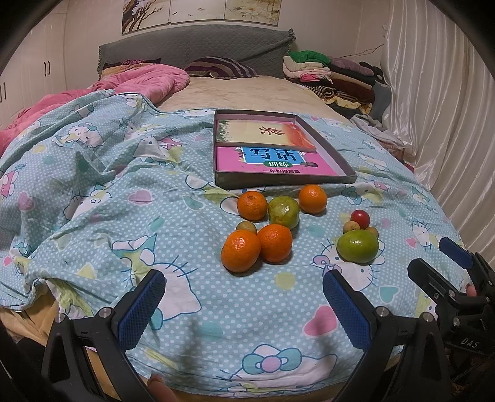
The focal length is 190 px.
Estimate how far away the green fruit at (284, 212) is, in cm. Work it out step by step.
Physical size ≈ 3.6 cm
Edges: (268, 211), (299, 214)
Size in the image = √((299 − 268)² + (214 − 211)²) = 31 px
Distance = focal length × physical size / size in the image = 190 × 3.6 / 31 = 22.1 cm
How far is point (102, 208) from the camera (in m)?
0.190
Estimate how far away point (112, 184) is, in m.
0.260
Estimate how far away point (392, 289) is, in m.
0.162
